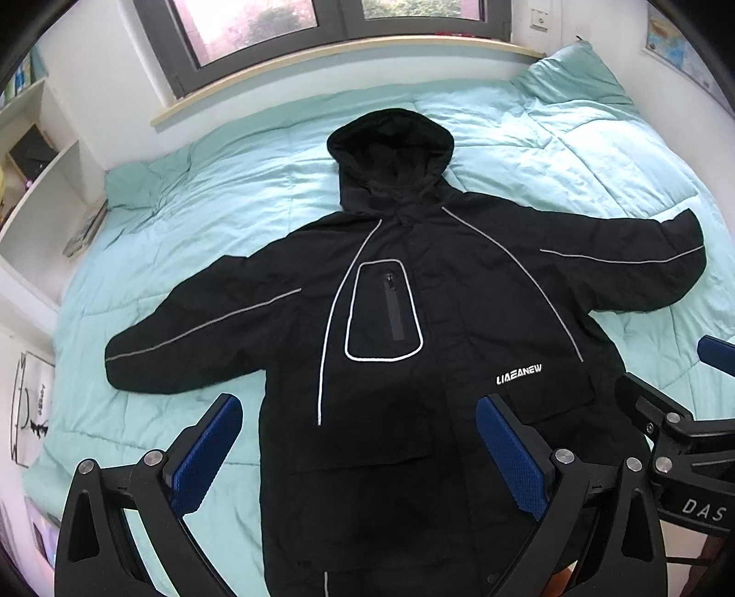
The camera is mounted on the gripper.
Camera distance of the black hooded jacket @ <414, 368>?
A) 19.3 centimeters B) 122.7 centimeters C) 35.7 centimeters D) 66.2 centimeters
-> C)
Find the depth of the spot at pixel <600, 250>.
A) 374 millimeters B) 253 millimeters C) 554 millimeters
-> A)
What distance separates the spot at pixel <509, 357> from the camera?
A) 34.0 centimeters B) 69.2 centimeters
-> A)
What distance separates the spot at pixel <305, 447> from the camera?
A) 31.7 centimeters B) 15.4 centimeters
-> A)
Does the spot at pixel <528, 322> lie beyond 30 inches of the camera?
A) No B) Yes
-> A)
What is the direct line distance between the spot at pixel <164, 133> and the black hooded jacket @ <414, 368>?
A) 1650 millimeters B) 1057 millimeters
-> B)
